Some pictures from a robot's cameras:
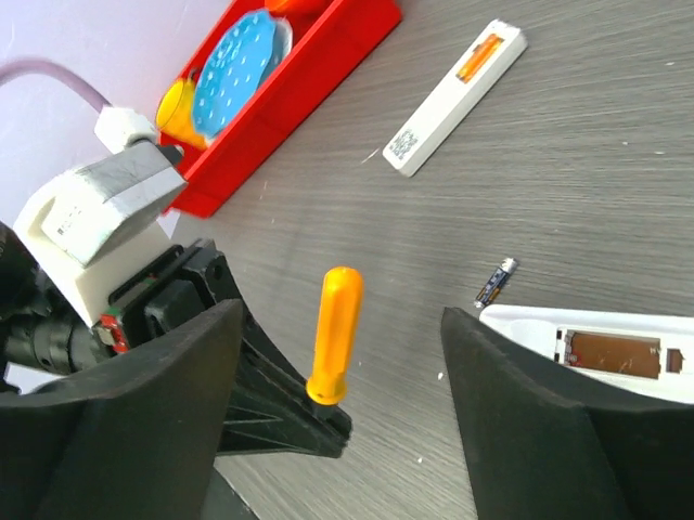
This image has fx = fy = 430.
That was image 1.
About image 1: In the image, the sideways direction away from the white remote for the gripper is left.
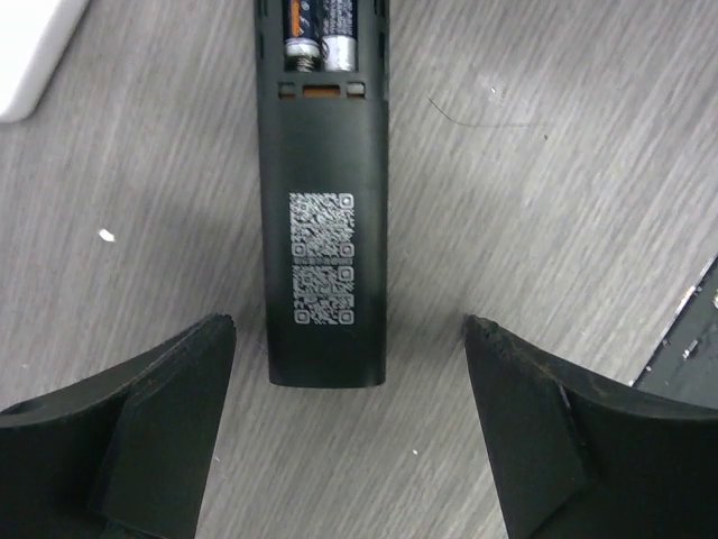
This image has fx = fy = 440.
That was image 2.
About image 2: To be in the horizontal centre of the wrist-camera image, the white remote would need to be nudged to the right.
